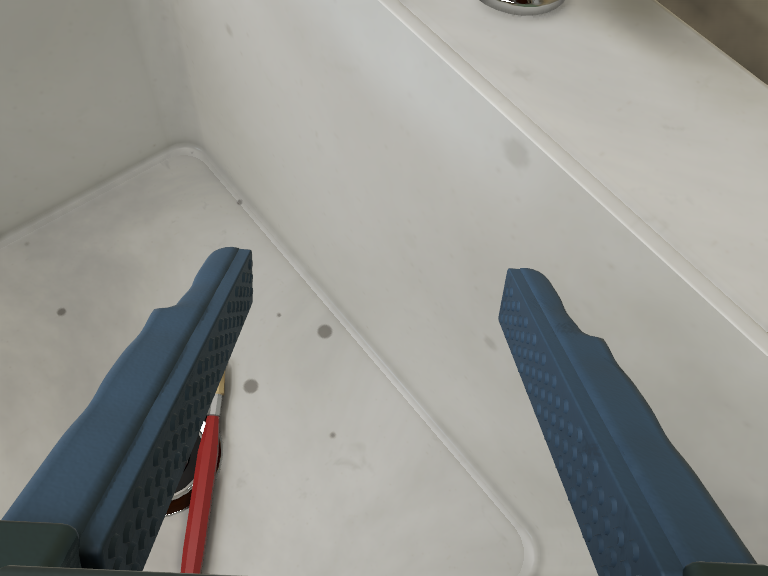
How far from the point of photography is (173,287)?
0.528m

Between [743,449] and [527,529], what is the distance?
0.850 ft

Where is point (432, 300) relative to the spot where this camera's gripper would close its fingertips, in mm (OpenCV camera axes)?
(33, 9, 216)

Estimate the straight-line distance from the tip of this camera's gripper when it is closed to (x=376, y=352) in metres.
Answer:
0.353

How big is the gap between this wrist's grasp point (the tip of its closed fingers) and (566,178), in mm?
110

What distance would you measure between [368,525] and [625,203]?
0.334 meters

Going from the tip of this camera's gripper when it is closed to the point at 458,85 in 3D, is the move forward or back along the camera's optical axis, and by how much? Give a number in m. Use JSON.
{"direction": "forward", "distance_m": 0.088}

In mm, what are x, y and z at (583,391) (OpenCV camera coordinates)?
(38, 20, 113)

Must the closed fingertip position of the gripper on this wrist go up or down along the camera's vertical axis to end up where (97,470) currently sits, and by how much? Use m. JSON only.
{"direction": "down", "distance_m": 0.027}

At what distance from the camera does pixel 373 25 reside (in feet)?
0.914

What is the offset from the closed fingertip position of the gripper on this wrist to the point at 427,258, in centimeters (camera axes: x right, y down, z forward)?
(2.8, -1.7, 19.1)

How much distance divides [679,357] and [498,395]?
156mm

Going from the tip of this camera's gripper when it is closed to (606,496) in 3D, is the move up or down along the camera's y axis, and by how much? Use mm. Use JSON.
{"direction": "down", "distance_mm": 34}

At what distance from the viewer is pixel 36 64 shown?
440 millimetres

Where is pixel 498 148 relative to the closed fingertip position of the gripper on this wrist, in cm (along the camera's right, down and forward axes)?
(5.2, -6.0, 9.0)

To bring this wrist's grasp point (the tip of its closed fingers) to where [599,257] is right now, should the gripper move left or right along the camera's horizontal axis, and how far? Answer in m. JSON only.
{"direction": "right", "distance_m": 0.092}

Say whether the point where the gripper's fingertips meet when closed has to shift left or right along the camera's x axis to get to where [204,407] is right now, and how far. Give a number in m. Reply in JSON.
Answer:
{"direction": "left", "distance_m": 0.034}

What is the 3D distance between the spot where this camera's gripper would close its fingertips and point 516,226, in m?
0.129

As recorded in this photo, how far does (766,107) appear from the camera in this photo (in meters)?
0.260

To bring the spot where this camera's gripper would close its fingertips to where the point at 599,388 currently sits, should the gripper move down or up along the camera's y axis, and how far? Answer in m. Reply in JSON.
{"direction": "down", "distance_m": 0.020}
